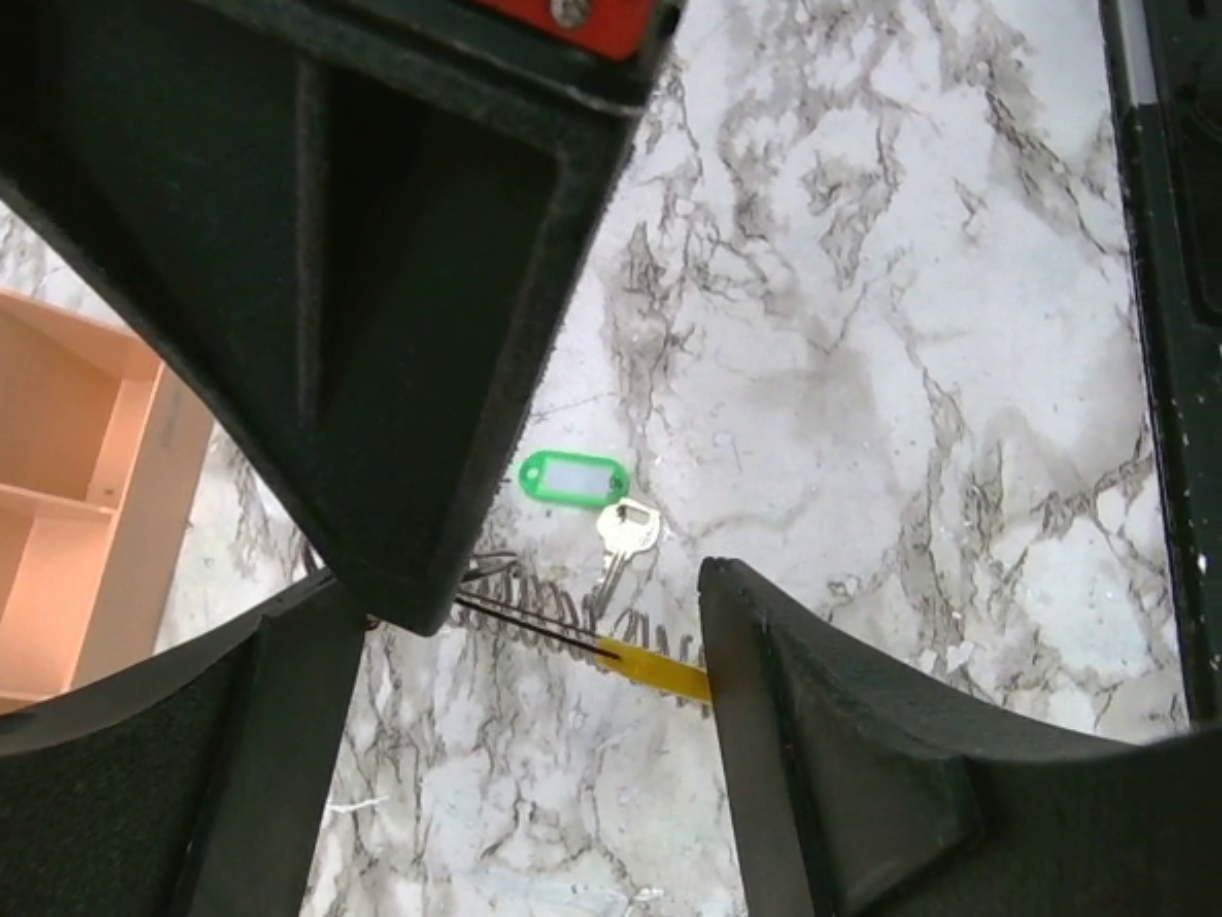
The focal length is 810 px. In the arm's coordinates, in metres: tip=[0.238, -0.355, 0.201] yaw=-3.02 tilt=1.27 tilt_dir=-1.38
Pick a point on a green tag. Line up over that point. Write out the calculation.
Green tag: pixel (555, 477)
Going straight down, the gripper lands at: (531, 576)
Error right in the picture ≈ -0.039 m (measured parallel to the ground, though from here the point appears right of the landing spot)
Error up in the picture ≈ 0.094 m
Picture right, in the arm's axes = (cos(yaw), sin(yaw)) = (cos(-3.02), sin(-3.02)) = (-0.993, -0.121)
Picture up, in the arm's axes = (-sin(yaw), cos(yaw)) = (0.121, -0.993)
Move = error right · picture right + error up · picture up = -0.039 · (-0.993, -0.121) + 0.094 · (0.121, -0.993) = (0.050, -0.089) m
Target = tip + move = (0.238, -0.355) + (0.050, -0.089) = (0.288, -0.444) m
Distance to move = √(0.050² + (-0.089)²) = 0.102 m
Already lined up (within 0.02 m)? 0.102 ≥ 0.02, so no
